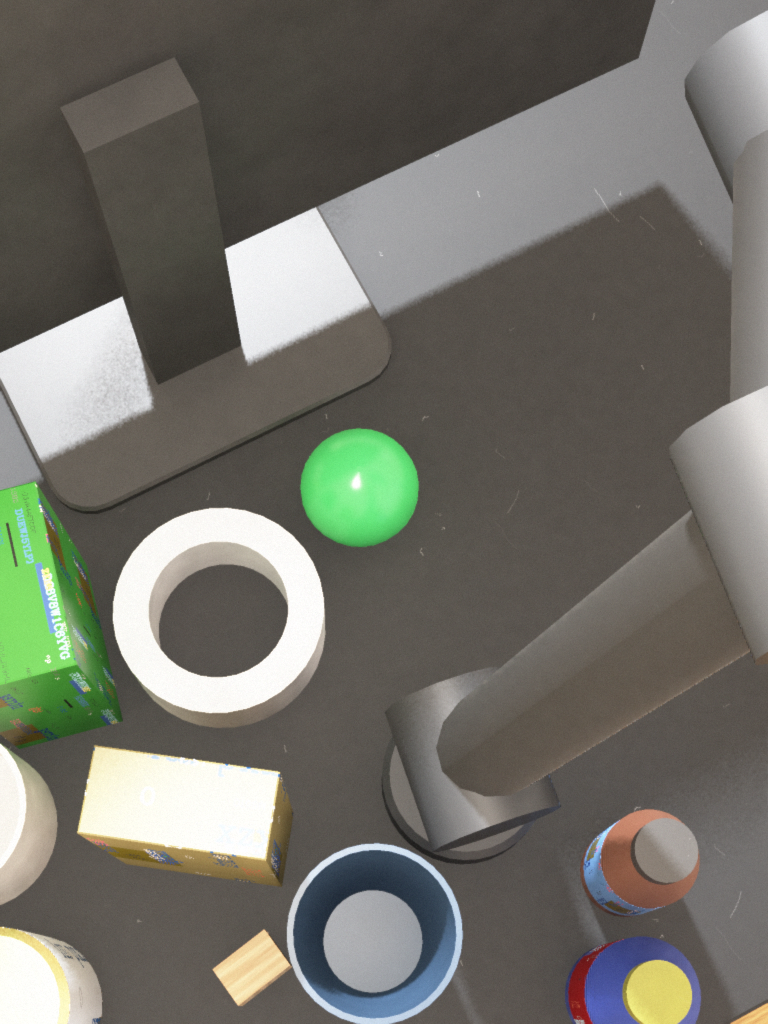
Report the depth value at the point at <114, 42>. Use a full sentence.

The camera sees the point at <114, 42> at a depth of 26.8 inches.

What's the 3D distance the bottle at <633, 985> to the point at <473, 272>? Use a full sentence.

The vector from the bottle at <633, 985> to the point at <473, 272> has a length of 17.5 inches.

Is the gap between the camera and the bottle at <633, 985> smaller than 10 inches? Yes or no?

No

Estimate the camera's range to the box at <188, 815>. Use a full sentence.

Looking through the camera, the box at <188, 815> is about 28.7 inches away.

how far apart the point at <558, 929> and the block at <252, 968>
Use a full sentence.

Between the point at <558, 929> and the block at <252, 968>, the distance is 6.6 inches.

